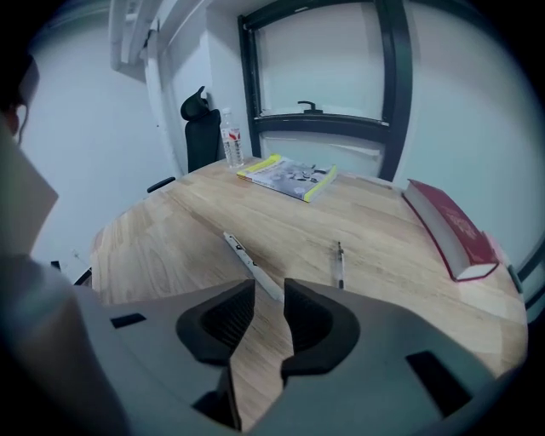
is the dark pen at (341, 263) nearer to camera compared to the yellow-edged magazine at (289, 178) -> yes
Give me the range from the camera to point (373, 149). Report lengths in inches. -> 21.3 inches
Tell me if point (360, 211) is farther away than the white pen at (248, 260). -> yes
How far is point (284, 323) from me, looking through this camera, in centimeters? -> 11.0 centimeters
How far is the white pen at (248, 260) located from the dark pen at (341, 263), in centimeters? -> 12.5 centimeters
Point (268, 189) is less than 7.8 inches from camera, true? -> no
